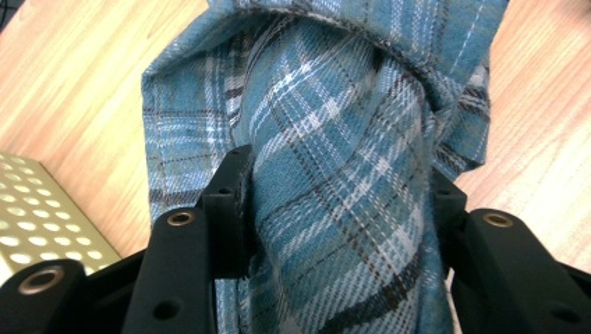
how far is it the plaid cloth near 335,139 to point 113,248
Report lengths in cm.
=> Around 22cm.
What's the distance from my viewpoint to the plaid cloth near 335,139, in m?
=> It's 0.08m away.
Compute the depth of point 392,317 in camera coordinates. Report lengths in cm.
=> Looks like 7cm.
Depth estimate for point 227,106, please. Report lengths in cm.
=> 14cm, roughly.
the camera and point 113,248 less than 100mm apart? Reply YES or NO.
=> NO
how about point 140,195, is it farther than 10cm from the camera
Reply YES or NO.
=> YES
